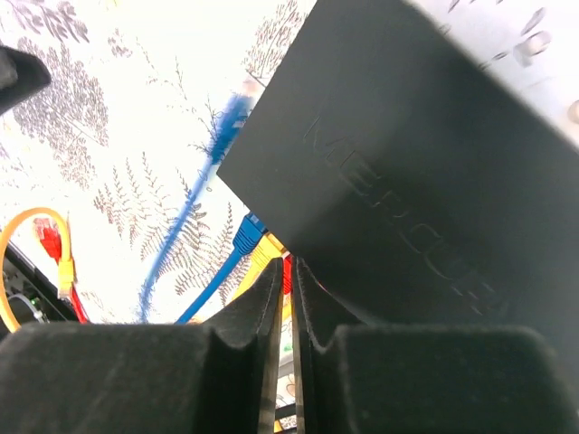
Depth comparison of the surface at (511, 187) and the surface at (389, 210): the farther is the surface at (389, 210).
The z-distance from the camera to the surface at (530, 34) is 11.1 cm.
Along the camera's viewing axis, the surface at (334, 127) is 12.8 cm out.
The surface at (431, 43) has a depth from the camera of 10.3 cm.
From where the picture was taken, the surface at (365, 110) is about 12.0 cm away.
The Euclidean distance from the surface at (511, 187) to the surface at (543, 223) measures 1.4 cm.
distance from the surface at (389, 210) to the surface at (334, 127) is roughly 3.6 cm
